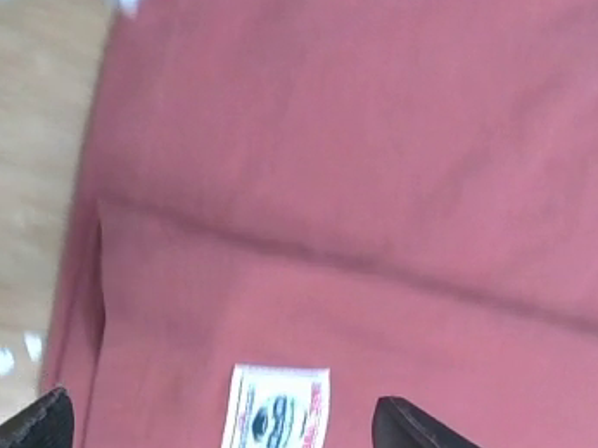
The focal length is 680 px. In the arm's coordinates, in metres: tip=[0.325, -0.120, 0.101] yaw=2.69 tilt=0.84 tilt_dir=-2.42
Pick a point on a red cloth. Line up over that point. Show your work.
Red cloth: at (474, 146)
Spot straight below the gripper: (122, 347)
Offset right in the picture ≈ 0.149 m
Offset up in the picture ≈ 0.076 m
Picture right, in the arm's axes = (cos(yaw), sin(yaw)) = (cos(2.69), sin(2.69)) = (-0.900, 0.436)
Picture up, in the arm's axes = (-sin(yaw), cos(yaw)) = (-0.436, -0.900)
Move = offset right × picture right + offset up × picture up = 0.149 × (-0.900, 0.436) + 0.076 × (-0.436, -0.900) = (-0.167, -0.003) m
Goal = tip + move = (0.325, -0.120) + (-0.167, -0.003) = (0.158, -0.123) m
Distance to move = √((-0.167)² + (-0.003)²) = 0.167 m
Lined up before the move (within 0.02 m)? 0.167 ≥ 0.02, so no
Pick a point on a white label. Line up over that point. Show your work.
White label: at (279, 410)
Spot straight below the gripper: (122, 347)
Offset right in the picture ≈ 0.059 m
Offset up in the picture ≈ -0.028 m
Picture right, in the arm's axes = (cos(yaw), sin(yaw)) = (cos(2.69), sin(2.69)) = (-0.900, 0.436)
Picture up, in the arm's axes = (-sin(yaw), cos(yaw)) = (-0.436, -0.900)
Move = offset right × picture right + offset up × picture up = 0.059 × (-0.900, 0.436) + (-0.028) × (-0.436, -0.900) = (-0.041, 0.051) m
Goal = tip + move = (0.325, -0.120) + (-0.041, 0.051) = (0.284, -0.069) m
Distance to move = √((-0.041)² + 0.051²) = 0.065 m
Lined up before the move (within 0.02 m)? 0.065 ≥ 0.02, so no
